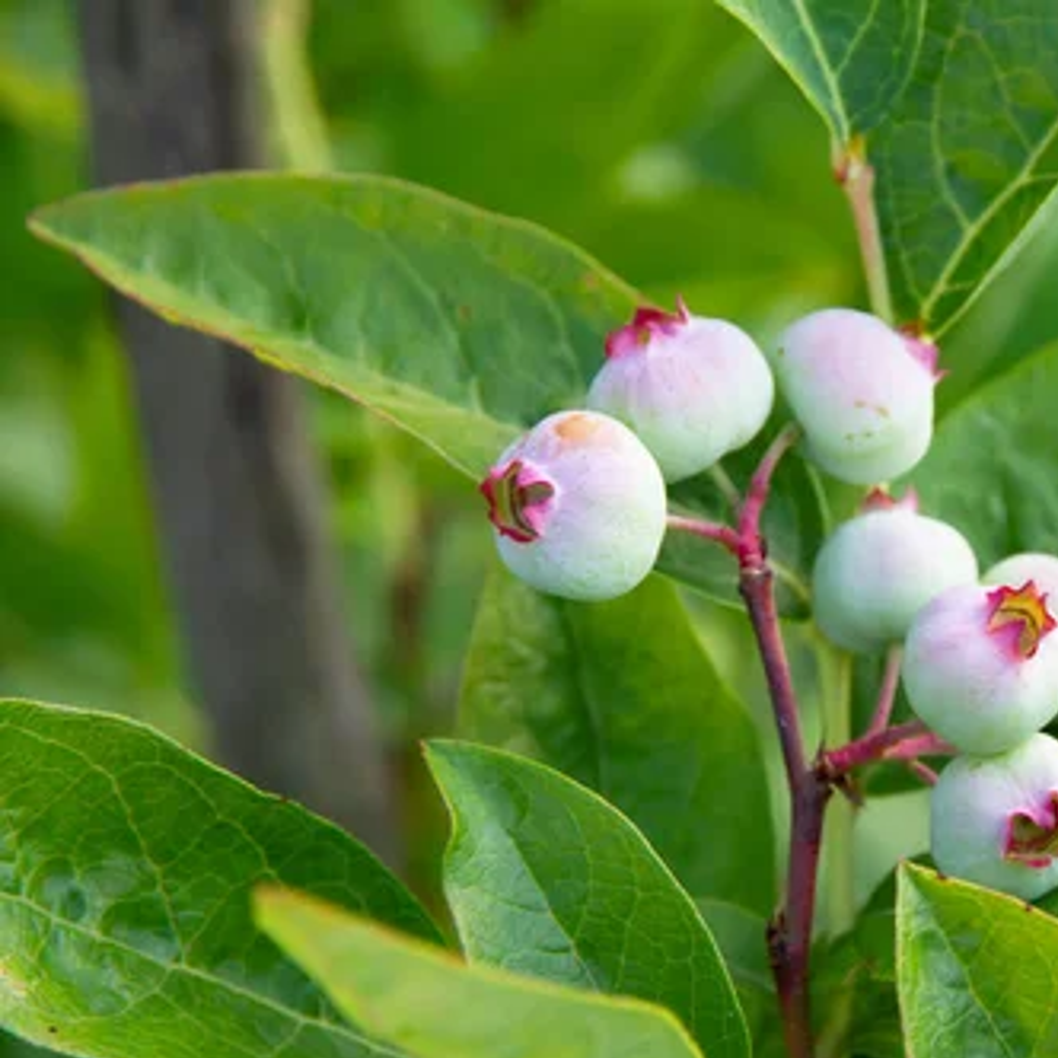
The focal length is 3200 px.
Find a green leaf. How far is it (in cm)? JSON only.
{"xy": [396, 313], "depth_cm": 18.8}
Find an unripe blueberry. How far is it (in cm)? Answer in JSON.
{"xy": [578, 508], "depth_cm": 17.0}
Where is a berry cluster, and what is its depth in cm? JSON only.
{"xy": [922, 600], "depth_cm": 17.9}
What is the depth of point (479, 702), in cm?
19.2
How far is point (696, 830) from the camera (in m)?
0.20
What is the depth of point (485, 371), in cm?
18.8
